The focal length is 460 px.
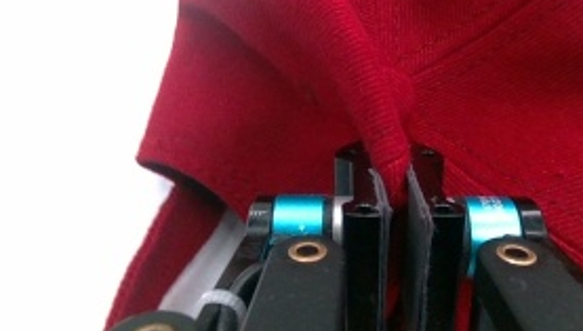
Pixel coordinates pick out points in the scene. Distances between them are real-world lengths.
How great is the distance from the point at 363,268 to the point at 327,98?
52 millimetres

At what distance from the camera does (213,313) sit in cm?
6.7

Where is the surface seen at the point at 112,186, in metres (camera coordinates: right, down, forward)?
(-0.060, 0.007, 0.161)

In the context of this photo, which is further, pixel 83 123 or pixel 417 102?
pixel 83 123

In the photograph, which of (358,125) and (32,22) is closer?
(358,125)

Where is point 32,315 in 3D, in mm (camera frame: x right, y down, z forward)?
(-75, 44, 142)

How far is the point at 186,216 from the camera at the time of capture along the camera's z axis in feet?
0.507

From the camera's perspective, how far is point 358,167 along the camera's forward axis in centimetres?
10.0

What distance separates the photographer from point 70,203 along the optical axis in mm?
158

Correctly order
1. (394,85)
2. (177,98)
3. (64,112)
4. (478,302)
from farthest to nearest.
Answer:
(64,112), (177,98), (394,85), (478,302)

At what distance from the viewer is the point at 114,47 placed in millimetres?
189

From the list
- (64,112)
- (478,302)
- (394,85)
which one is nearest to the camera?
(478,302)

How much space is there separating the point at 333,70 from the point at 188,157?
6.2 centimetres

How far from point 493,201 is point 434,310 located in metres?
0.023

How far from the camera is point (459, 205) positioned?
0.082 m

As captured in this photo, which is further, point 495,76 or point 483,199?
point 495,76

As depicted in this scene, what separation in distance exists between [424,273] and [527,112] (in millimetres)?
60

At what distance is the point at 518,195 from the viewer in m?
0.108

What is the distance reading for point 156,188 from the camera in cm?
15.8

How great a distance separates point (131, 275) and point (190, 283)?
21mm

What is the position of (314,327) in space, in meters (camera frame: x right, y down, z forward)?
(0.003, 0.020, 0.056)

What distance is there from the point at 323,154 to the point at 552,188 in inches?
2.42

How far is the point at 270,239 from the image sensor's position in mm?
88
